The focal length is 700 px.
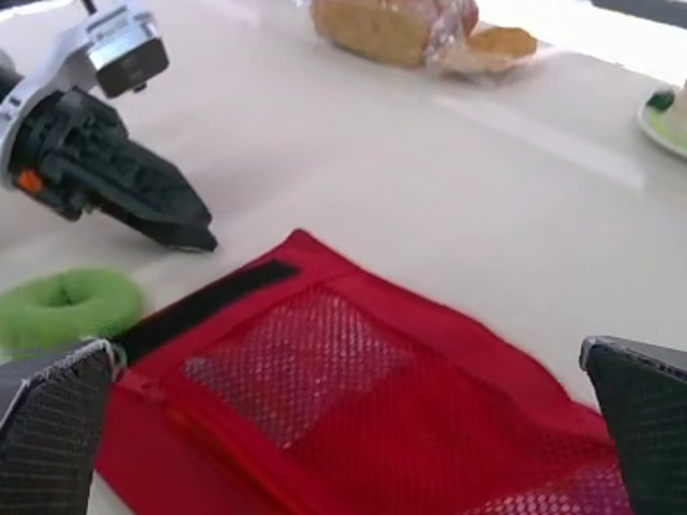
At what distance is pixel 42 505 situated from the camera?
0.07m

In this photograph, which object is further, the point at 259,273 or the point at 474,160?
the point at 474,160

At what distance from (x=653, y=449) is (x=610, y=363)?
1.5cm

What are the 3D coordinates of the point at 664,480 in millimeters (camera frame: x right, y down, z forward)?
(38, 26, 84)

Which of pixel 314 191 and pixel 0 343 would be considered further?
pixel 314 191

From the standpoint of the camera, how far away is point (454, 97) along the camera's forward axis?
59.4 cm

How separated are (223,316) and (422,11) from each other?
37.8 cm

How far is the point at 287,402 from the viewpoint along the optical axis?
0.968 feet

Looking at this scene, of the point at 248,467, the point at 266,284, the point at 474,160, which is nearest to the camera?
the point at 248,467

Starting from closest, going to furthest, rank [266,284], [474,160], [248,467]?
[248,467] < [266,284] < [474,160]

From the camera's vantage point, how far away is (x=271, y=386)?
30.2cm

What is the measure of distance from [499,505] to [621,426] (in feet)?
0.59

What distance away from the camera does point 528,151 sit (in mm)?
525

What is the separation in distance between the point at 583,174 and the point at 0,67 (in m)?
0.37

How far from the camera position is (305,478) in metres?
0.26

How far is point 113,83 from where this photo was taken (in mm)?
371

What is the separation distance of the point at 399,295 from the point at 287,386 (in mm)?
87

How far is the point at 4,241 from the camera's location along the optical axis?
38.2 centimetres

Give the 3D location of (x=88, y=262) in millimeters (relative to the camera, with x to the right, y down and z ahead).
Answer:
(-139, 2, 372)

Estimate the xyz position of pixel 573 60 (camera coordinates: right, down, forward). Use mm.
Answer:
(207, -178, 681)

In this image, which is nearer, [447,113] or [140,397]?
[140,397]

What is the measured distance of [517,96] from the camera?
23.83 inches
